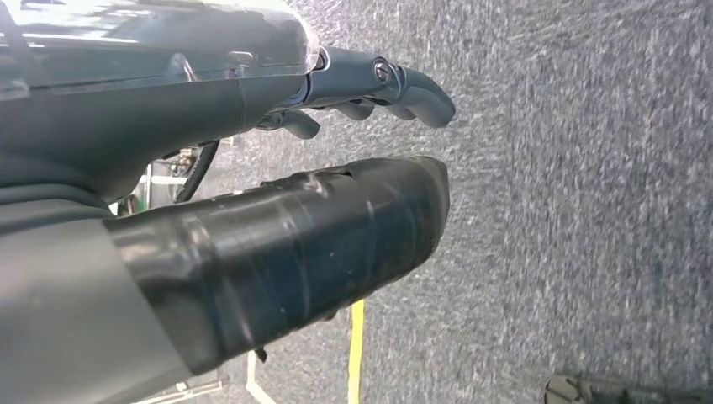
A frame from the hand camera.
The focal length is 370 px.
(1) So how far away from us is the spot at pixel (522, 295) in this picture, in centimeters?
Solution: around 29.5 cm
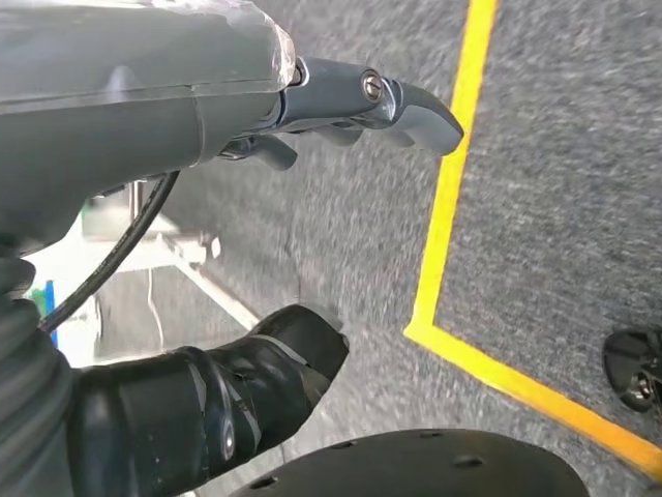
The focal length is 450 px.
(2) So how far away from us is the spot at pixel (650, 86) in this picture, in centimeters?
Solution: around 23.8 cm
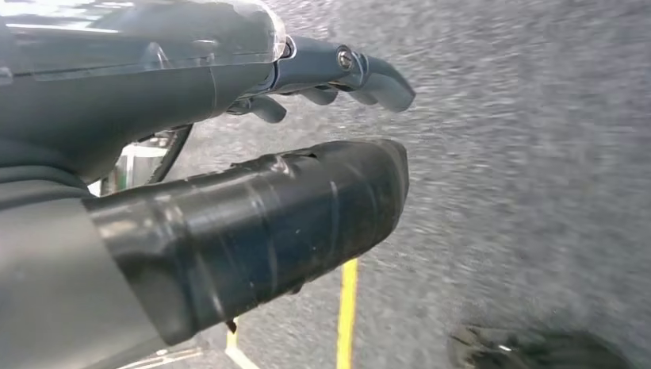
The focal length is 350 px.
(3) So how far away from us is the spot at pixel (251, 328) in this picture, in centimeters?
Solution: around 55.0 cm
